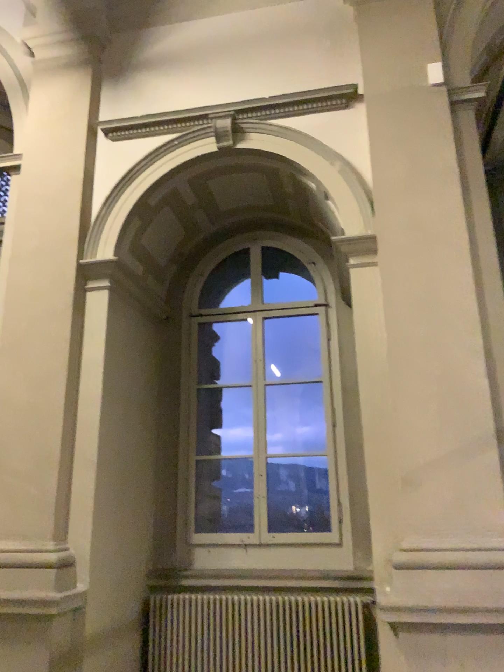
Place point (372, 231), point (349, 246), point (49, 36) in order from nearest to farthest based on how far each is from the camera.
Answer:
point (372, 231)
point (349, 246)
point (49, 36)

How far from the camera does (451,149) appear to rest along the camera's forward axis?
3.70 meters

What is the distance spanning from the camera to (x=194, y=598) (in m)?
4.09

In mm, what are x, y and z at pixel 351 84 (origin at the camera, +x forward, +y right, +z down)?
(4160, 749, -1817)

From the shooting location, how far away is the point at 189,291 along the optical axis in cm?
497

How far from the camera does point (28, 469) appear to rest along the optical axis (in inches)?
143

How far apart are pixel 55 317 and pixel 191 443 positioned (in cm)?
158

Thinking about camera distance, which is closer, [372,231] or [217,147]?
[372,231]

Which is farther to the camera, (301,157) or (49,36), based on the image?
(49,36)

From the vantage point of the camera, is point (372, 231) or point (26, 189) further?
point (26, 189)

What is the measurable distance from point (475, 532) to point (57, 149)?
12.9 ft

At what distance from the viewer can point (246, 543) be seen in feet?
14.5

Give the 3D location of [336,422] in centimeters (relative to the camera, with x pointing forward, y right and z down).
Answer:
(454, 69, 76)

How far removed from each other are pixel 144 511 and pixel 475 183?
3375 millimetres

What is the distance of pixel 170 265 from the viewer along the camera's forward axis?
4961 mm

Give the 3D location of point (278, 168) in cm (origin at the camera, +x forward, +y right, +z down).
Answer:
(422, 21, -121)

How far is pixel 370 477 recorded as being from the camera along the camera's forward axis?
3354 millimetres

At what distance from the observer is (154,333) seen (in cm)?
478

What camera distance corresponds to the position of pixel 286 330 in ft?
16.0

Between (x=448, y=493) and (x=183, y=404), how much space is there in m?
2.41

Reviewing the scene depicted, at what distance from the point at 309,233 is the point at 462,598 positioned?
3.05m

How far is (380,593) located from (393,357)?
1.33m

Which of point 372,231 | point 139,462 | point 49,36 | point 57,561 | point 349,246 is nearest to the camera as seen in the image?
point 57,561
